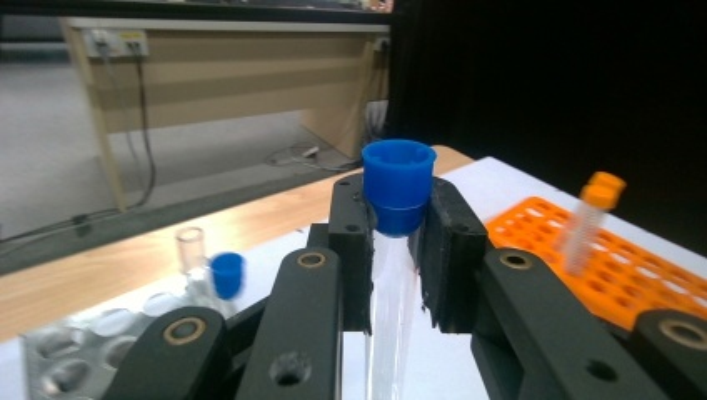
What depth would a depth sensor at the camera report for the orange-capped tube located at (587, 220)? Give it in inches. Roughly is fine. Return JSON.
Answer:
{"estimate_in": 12}
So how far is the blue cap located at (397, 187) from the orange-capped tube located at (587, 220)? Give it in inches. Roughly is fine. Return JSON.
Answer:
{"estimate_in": 11}
